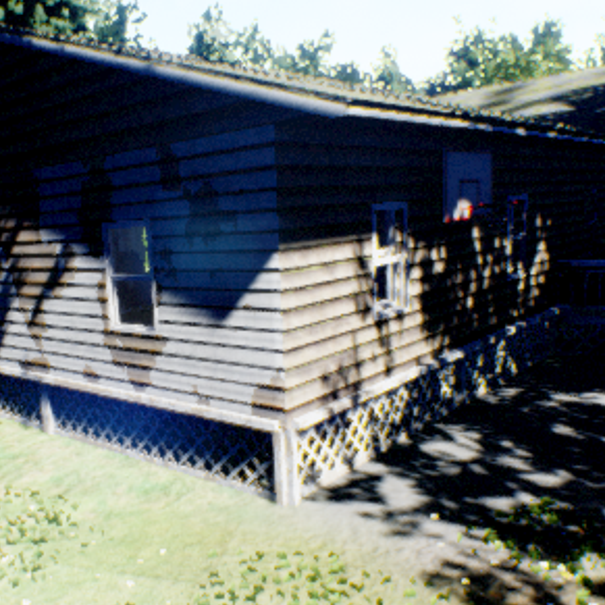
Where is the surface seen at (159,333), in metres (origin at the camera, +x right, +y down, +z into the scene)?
(-2.00, 0.43, 8.97)

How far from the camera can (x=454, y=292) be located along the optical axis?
38.4ft

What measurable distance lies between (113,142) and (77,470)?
474cm

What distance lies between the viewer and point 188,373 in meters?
8.75

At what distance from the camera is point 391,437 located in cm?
1040

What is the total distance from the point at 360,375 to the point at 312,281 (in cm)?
175

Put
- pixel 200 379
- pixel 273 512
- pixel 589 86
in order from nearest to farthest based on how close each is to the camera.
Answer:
pixel 273 512
pixel 200 379
pixel 589 86

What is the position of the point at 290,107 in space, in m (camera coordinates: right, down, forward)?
(-0.17, -1.91, 6.73)

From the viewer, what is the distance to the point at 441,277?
11.3 meters

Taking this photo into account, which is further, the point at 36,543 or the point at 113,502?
the point at 113,502

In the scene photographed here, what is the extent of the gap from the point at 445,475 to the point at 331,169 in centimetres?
423

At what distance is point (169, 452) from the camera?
928 cm

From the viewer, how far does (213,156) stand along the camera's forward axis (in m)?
8.03

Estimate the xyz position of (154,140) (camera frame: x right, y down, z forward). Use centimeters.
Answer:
(-194, -211, 853)

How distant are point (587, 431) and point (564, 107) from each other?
941cm

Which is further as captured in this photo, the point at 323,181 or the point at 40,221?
the point at 40,221

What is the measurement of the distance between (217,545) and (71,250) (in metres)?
5.13

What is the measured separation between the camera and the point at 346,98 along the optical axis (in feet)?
20.7

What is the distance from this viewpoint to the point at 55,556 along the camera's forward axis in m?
6.74

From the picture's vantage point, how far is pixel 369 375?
374 inches

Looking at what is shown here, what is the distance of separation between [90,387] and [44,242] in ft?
8.20

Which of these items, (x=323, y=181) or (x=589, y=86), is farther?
(x=589, y=86)

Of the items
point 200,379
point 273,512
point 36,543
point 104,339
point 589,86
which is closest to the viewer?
point 36,543
